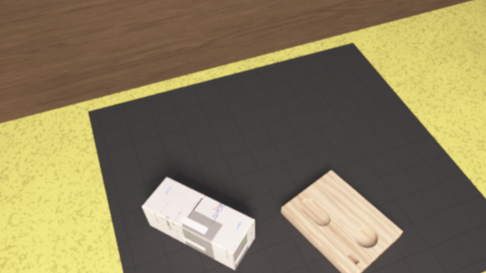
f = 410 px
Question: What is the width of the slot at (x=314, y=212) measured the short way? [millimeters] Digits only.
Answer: 15

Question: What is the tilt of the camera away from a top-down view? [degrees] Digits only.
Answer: 41

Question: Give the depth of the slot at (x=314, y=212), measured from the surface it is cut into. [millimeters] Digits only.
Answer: 5

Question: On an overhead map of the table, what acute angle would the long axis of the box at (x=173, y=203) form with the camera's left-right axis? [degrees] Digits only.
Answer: 30

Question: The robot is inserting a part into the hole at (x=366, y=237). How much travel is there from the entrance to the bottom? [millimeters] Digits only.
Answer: 7

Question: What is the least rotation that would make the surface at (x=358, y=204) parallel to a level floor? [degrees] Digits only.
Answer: 0

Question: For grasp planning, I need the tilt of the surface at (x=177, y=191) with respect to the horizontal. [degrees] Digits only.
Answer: 0

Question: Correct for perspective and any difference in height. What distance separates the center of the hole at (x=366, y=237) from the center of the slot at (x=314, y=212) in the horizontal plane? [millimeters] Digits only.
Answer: 47

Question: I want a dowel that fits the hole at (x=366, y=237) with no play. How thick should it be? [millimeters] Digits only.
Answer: 20

